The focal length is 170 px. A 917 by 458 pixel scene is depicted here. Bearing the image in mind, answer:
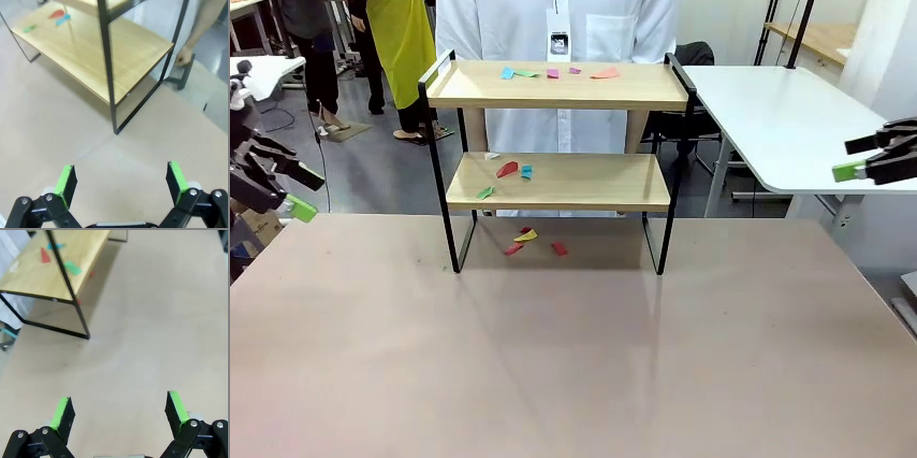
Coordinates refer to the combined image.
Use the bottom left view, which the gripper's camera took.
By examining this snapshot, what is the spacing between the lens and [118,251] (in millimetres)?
536

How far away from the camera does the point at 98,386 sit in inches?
14.95

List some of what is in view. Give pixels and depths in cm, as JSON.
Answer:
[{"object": "shelf", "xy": [54, 272], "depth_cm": 29.8}]

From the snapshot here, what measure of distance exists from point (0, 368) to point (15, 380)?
1.159 metres

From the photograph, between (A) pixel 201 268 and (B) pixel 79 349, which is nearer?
(B) pixel 79 349

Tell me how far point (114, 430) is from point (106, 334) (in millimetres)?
226

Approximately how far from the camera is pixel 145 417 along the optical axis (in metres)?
0.352

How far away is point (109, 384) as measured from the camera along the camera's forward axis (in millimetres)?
380

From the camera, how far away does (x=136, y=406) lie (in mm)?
361

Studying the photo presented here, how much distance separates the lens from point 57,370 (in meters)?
0.394

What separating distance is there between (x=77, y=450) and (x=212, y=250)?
2.660 feet

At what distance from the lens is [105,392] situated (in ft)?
1.224

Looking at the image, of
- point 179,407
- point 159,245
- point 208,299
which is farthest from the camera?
point 159,245

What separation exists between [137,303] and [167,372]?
0.198 m

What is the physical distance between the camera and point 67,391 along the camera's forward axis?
0.376 meters

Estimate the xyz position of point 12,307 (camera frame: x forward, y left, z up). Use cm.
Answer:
(37.8, 25.7, 9.4)

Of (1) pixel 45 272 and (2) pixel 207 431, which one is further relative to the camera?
(1) pixel 45 272

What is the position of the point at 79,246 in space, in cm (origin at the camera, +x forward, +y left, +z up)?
(32.3, 7.2, 20.8)
